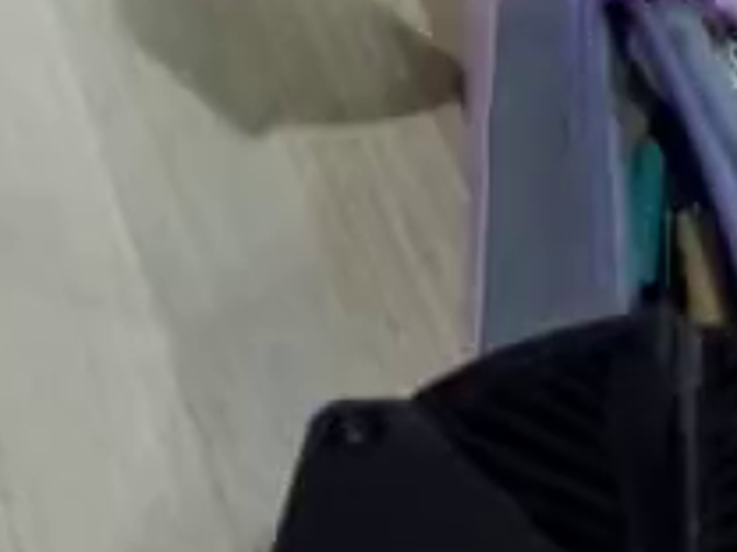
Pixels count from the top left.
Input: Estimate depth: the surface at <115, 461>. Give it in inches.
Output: approximately 13.8in
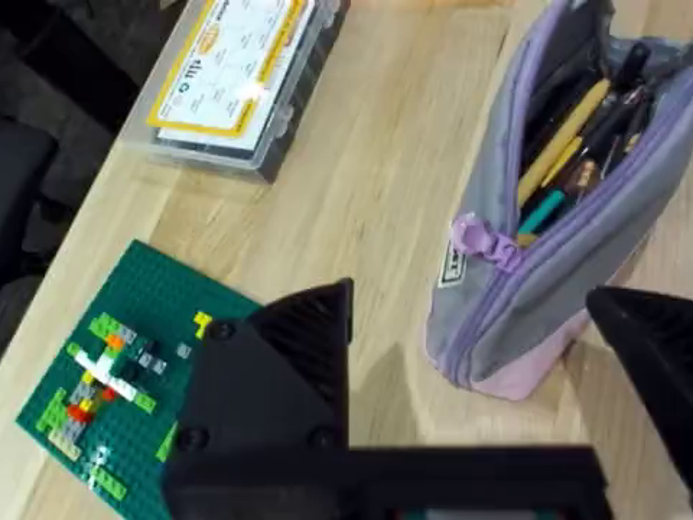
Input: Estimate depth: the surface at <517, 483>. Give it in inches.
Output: approximately 3.2in
